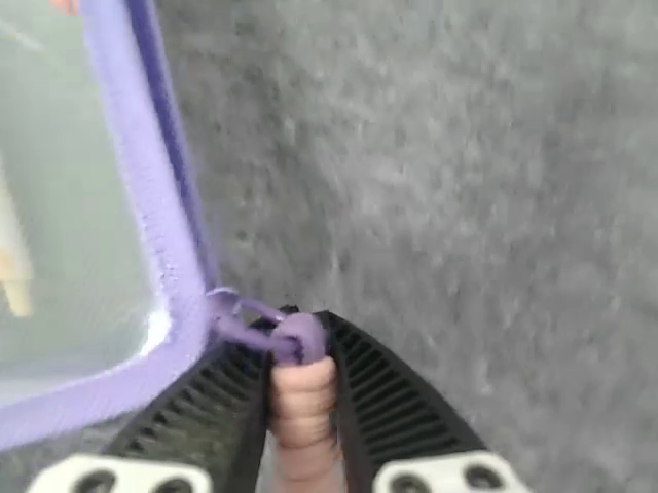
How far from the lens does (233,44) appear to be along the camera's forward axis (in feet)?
0.536

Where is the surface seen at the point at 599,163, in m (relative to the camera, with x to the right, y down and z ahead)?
(0.097, -0.031, 0.173)

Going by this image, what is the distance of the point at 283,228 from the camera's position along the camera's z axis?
16.2 centimetres

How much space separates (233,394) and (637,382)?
0.153 m

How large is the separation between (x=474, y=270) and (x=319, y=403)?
8.7 centimetres

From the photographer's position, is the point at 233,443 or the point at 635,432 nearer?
the point at 233,443

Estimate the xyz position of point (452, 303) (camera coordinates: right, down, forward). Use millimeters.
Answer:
(41, 20, 166)

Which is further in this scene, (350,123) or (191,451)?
(350,123)

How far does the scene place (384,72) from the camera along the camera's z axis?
0.167 meters

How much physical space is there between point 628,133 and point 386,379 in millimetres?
141

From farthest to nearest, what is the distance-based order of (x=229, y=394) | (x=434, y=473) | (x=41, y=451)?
(x=41, y=451)
(x=229, y=394)
(x=434, y=473)

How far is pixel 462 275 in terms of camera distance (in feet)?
0.546

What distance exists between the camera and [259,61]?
6.45 inches

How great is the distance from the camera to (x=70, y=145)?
0.156 m

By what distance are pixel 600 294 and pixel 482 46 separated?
101 mm

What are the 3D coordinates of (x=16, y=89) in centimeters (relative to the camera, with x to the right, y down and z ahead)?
(-10.9, -5.3, 15.6)

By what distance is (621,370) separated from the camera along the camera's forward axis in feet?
0.556

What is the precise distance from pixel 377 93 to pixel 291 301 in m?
0.080

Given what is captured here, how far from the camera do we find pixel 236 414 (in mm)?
88

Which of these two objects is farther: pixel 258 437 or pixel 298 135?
pixel 298 135

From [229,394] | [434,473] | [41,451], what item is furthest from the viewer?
[41,451]

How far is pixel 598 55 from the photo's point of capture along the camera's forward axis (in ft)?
0.573

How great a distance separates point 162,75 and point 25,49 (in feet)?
0.153
